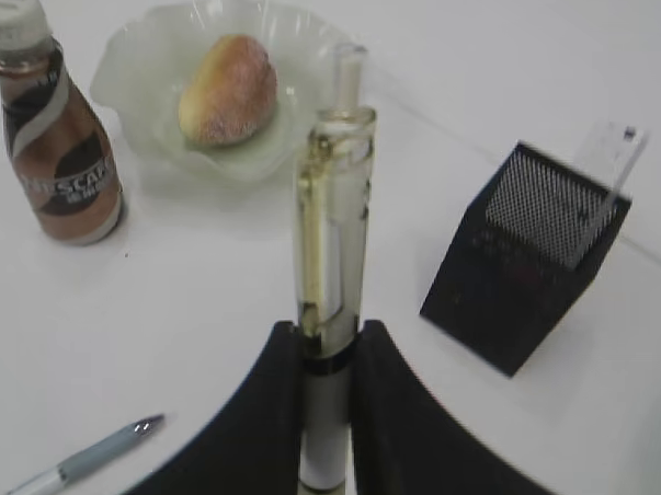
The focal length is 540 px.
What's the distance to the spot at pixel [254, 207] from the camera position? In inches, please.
Approximately 16.3 inches

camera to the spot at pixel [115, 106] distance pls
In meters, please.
Approximately 0.402 meters

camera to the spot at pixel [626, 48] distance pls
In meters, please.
Approximately 0.598 meters

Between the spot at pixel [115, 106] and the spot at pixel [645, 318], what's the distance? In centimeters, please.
Approximately 41.9 centimeters

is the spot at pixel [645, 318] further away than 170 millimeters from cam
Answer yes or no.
Yes

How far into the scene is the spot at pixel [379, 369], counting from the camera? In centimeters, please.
Approximately 9.4 centimeters

